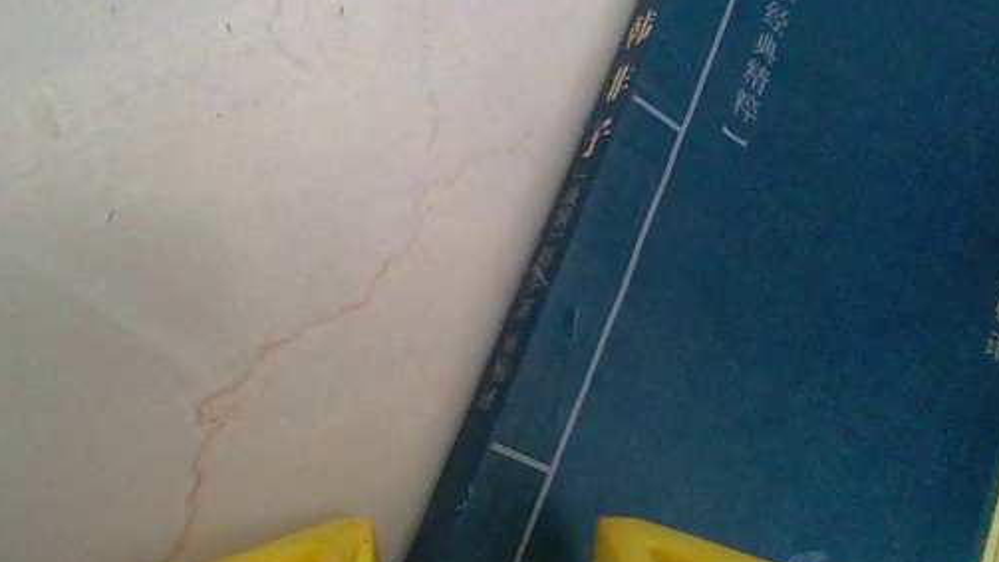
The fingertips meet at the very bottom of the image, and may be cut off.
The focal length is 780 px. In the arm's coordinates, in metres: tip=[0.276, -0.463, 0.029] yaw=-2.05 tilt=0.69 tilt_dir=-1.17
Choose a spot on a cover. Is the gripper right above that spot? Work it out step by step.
Cover: pixel (789, 290)
Spot straight below the gripper: (484, 559)
Error right in the picture: about 0.047 m
Error up in the picture: about 0.032 m
Picture right, in the arm's axes = (cos(yaw), sin(yaw)) = (cos(-2.05), sin(-2.05)) = (-0.461, -0.887)
Picture up, in the arm's axes = (-sin(yaw), cos(yaw)) = (0.887, -0.461)
Move = error right * picture right + error up * picture up = 0.047 * (-0.461, -0.887) + 0.032 * (0.887, -0.461) = (0.007, -0.056) m
Target = tip + move = (0.276, -0.463) + (0.007, -0.056) = (0.283, -0.519) m
Distance to move = sqrt(0.007^2 + (-0.056)^2) = 0.056 m
Lined up (within 0.02 m)? 0.056 >= 0.02, so no
